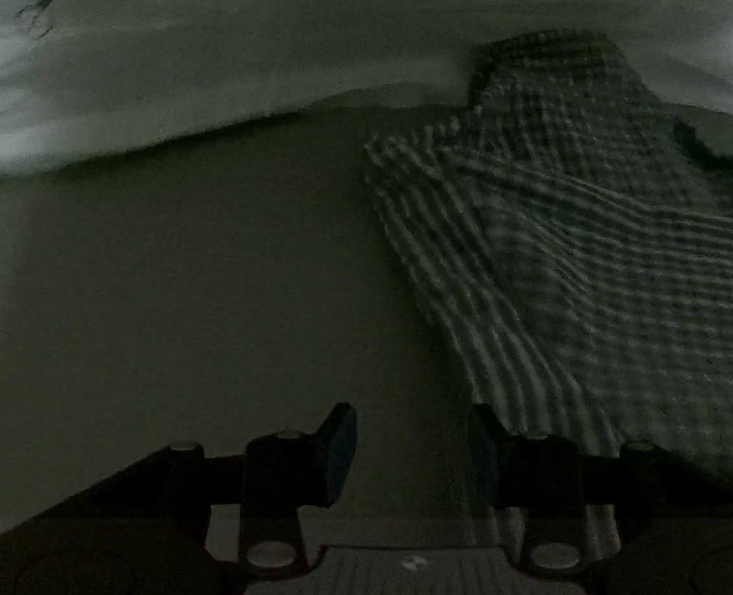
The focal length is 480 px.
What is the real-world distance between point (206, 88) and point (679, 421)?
31.6cm

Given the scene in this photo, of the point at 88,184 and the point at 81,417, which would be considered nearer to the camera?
the point at 81,417

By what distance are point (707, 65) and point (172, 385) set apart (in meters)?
0.431

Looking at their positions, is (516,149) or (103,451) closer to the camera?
(103,451)

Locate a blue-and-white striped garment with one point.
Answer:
[640,272]

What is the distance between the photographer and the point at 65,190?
0.982ft

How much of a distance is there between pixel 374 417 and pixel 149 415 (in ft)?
0.359

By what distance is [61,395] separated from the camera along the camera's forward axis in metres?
0.218

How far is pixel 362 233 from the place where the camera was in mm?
264

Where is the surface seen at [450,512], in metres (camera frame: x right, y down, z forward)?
(0.032, 0.088, 0.180)

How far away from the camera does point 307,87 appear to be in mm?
294

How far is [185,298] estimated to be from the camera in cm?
24.6

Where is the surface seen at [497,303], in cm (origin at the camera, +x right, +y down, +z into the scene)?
(5.9, 0.3, 21.3)

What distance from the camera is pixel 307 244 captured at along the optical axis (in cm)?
26.2

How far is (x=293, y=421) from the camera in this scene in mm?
209

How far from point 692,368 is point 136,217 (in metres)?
0.316

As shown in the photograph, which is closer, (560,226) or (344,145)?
(560,226)

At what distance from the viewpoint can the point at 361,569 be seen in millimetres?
58

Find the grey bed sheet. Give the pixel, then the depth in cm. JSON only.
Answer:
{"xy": [189, 298], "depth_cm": 24.6}
